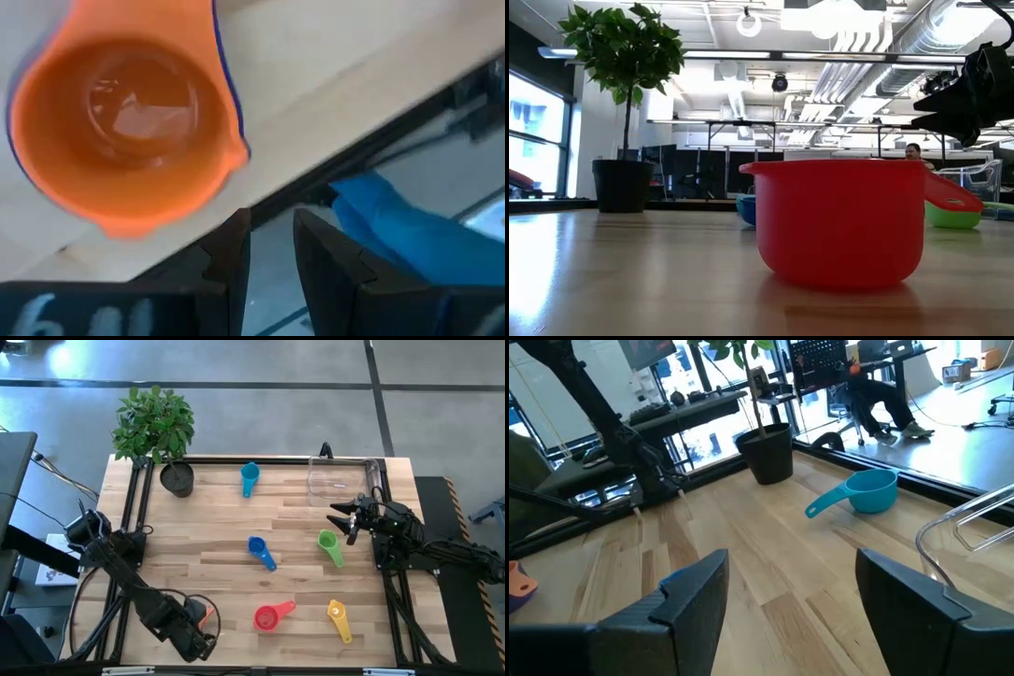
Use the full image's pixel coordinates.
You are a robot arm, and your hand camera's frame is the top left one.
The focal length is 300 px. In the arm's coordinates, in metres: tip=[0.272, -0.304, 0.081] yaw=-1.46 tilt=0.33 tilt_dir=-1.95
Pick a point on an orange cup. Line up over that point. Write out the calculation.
Orange cup: at (120, 112)
Going straight down, the gripper lands at: (221, 133)
Error right in the image ≈ -0.055 m
Error up in the image ≈ 0.021 m
Image right, in the arm's axes = (cos(yaw), sin(yaw)) = (cos(-1.46), sin(-1.46)) = (0.111, -0.994)
Image up, in the arm's axes = (-sin(yaw), cos(yaw)) = (0.994, 0.111)
Move = error right × image right + error up × image up = -0.055 × (0.111, -0.994) + 0.021 × (0.994, 0.111) = (0.015, 0.057) m
New position = tip + move = (0.272, -0.304) + (0.015, 0.057) = (0.287, -0.247) m
Distance to move = √(0.015² + 0.057²) = 0.059 m
Lined up before moving (within 0.02 m)? 0.059 ≥ 0.02, so no
